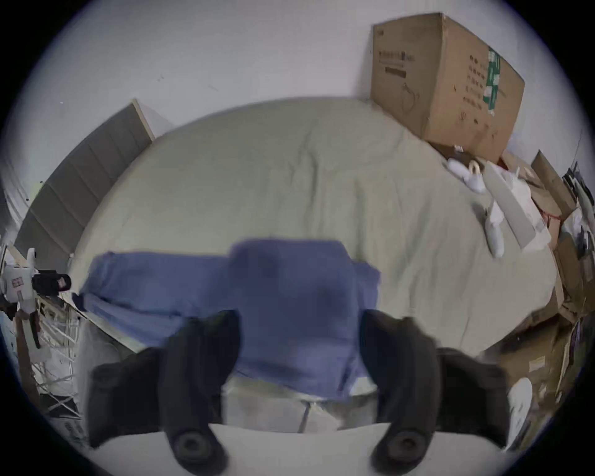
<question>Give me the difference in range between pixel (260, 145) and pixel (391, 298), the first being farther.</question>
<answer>~248 mm</answer>
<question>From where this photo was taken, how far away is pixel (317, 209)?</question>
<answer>~293 mm</answer>
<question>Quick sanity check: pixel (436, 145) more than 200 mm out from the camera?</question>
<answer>yes</answer>
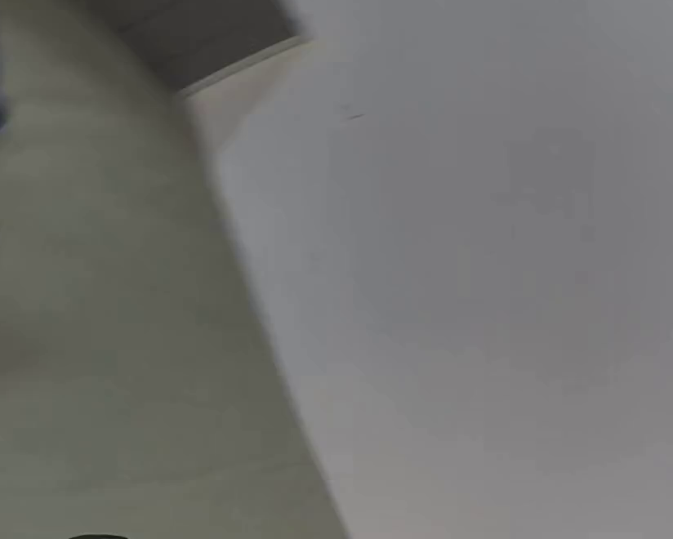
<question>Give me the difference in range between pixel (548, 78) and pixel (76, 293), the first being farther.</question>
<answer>~591 mm</answer>
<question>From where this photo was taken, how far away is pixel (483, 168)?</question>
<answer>~1061 mm</answer>
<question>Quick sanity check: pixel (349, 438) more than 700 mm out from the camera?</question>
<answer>yes</answer>
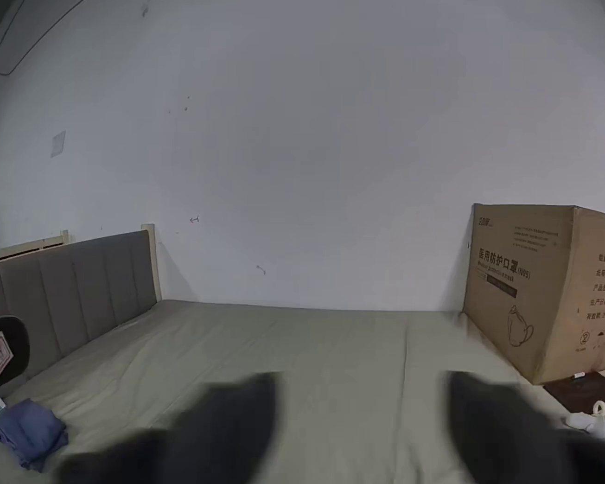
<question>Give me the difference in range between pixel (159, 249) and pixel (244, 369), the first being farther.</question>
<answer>~592 mm</answer>
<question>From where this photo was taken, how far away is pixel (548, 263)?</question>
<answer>~470 mm</answer>
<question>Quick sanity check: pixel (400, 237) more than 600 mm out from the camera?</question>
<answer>yes</answer>
